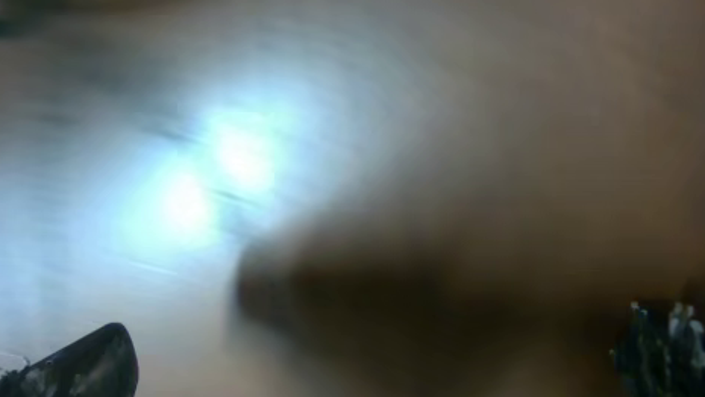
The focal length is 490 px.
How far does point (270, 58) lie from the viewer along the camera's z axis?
3.93 inches

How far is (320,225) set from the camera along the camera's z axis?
0.348 ft

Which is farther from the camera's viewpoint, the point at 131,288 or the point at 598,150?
the point at 131,288

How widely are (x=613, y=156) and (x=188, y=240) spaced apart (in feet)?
0.30

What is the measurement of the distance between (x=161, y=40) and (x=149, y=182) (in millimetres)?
32

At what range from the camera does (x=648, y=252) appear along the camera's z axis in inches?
3.56

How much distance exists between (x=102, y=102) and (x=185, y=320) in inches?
2.15

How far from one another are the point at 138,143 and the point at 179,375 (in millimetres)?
59

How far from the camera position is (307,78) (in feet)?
0.33

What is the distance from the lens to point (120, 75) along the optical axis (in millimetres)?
109

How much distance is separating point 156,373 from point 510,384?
0.284ft

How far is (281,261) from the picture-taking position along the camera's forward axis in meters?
0.11

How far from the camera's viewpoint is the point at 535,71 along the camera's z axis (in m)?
0.09

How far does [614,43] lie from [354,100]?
4.8 centimetres

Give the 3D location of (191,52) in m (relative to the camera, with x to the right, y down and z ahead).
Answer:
(-0.034, -0.031, 0.104)

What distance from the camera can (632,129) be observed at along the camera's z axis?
8.6 centimetres

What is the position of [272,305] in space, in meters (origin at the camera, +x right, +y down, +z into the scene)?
(-0.018, 0.024, 0.114)

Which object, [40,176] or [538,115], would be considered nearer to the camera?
[538,115]

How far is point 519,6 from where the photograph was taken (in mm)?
86

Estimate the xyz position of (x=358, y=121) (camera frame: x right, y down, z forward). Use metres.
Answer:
(0.001, -0.015, 0.098)
